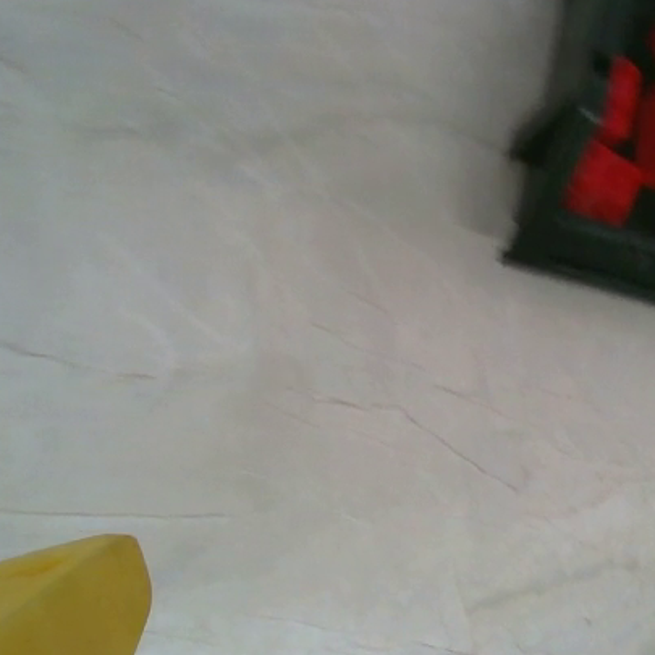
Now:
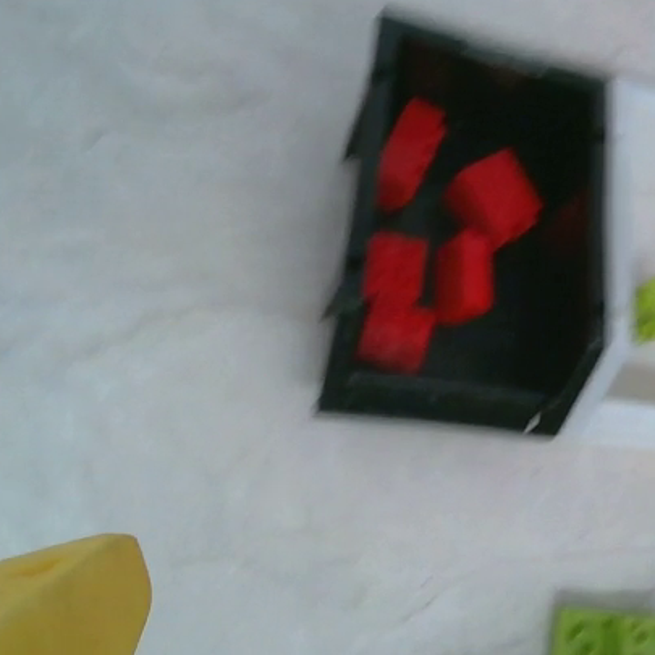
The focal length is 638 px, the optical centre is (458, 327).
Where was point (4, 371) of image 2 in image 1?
[166, 151]
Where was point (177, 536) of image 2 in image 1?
[336, 372]
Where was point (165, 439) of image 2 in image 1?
[334, 260]
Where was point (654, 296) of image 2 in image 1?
out of view
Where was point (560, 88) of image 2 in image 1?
out of view
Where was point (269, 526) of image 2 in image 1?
[436, 380]
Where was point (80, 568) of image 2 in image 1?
on the gripper
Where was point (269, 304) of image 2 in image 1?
[461, 129]
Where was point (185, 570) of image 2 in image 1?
[341, 412]
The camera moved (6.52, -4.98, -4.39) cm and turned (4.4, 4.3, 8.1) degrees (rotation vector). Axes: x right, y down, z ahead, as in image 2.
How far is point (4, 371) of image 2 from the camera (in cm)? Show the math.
Same point in image 1: (166, 151)
Lens distortion: too large to triangulate
Depth by eye ~ 27.4 cm
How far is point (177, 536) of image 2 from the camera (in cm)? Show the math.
Same point in image 1: (336, 372)
Lens distortion: small
Without the rotation = (336, 372) rotated by (-4.4, -4.3, -8.1) degrees = (296, 443)
Disparity in x = 296 - 177 = 119 px
Pixels from centre = 296 - 458 = -162 px
Depth = (focal length * move right - pixels from centre * move ahead) / disparity = (638 * 6.52 - (-162) * (-4.39)) / 119 = (4159.76 - 711.18) / 119 = 3448.58 / 119 = 29.0 cm
